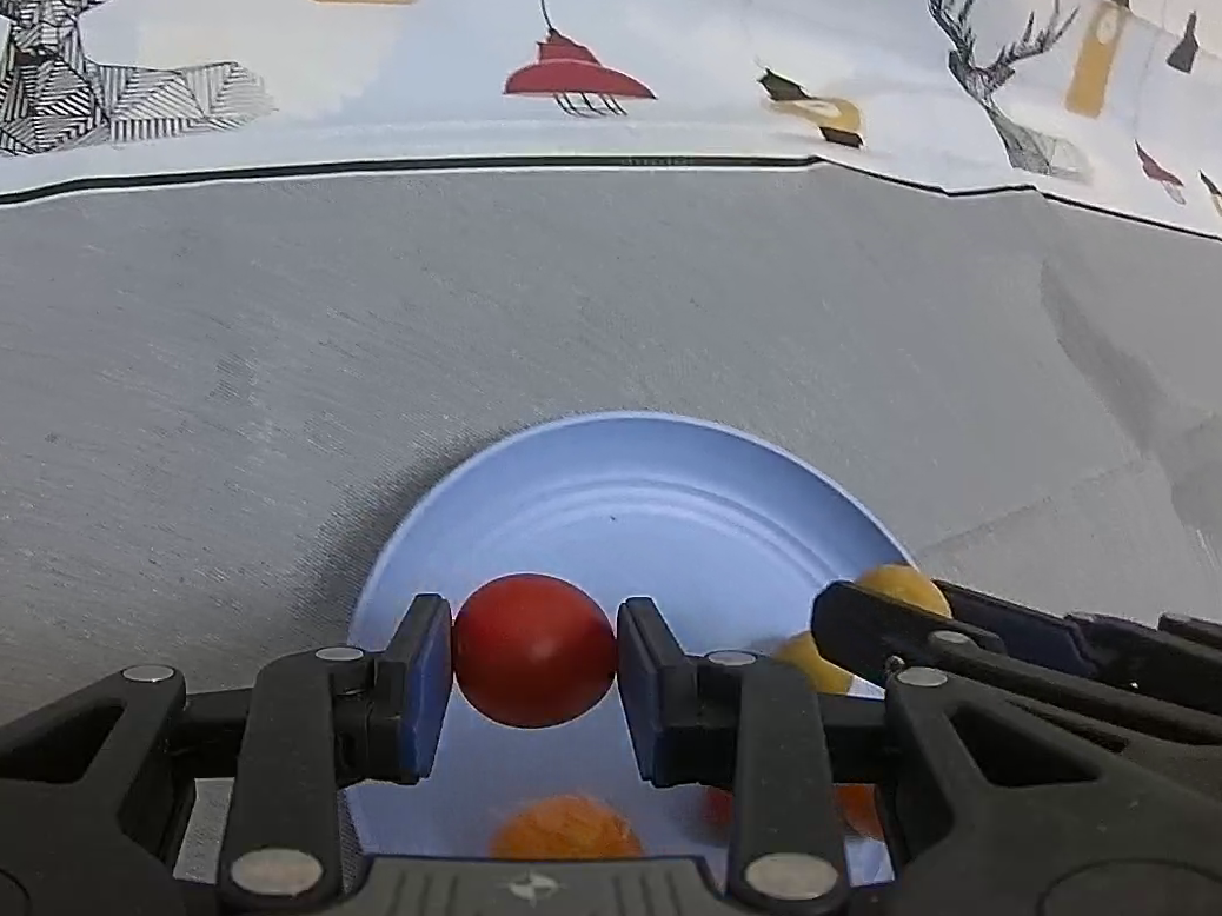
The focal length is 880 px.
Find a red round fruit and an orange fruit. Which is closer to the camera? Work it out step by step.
Red round fruit: at (533, 650), depth ~ 14.3 cm
Orange fruit: at (563, 831), depth ~ 19.0 cm
Comparison: 14.3 < 19.0
Answer: red round fruit
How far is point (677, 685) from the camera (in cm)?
10.9
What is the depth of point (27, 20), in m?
0.324
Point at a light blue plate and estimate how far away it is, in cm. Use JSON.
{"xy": [623, 477], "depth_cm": 27.7}
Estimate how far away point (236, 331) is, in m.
0.279
